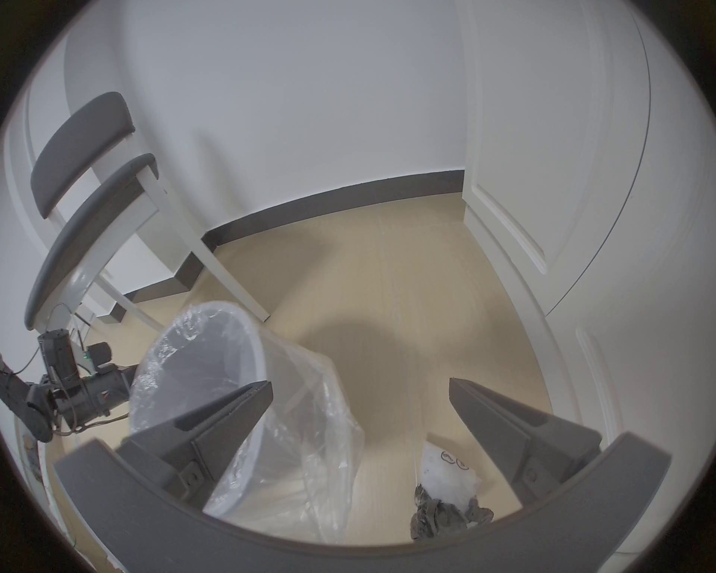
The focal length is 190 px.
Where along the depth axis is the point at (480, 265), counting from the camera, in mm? 438 millimeters.
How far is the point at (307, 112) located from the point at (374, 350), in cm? 69.4 centimeters.
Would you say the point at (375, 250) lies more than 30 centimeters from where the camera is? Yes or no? Yes.
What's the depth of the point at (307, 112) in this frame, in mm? 456 millimeters.
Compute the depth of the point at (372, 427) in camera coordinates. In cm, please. 28.1 centimeters.
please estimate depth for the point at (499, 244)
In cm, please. 36.9 centimeters.
